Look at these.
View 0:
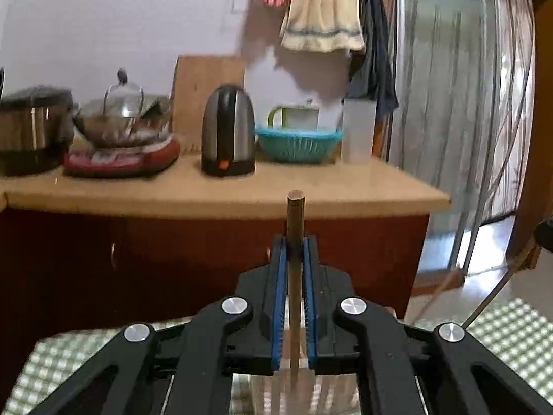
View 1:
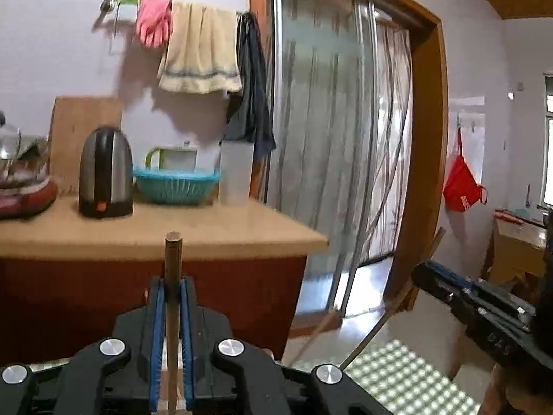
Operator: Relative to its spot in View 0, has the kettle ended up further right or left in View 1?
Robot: left
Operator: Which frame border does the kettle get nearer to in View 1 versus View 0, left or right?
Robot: left
